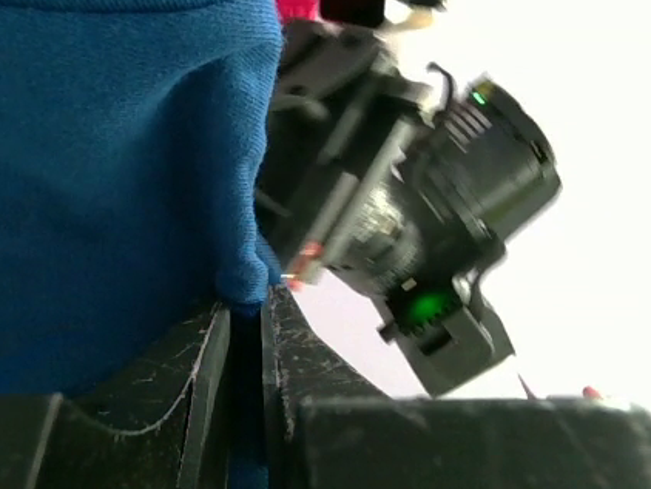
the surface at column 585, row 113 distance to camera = 794 mm.
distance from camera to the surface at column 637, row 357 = 782 mm.
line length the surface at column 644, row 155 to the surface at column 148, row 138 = 816 mm.
